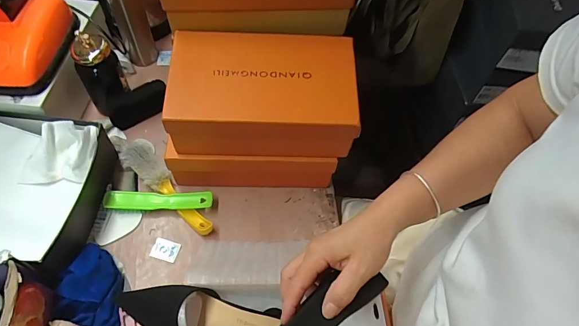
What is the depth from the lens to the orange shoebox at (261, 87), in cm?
60.0
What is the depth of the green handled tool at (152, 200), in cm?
65.8
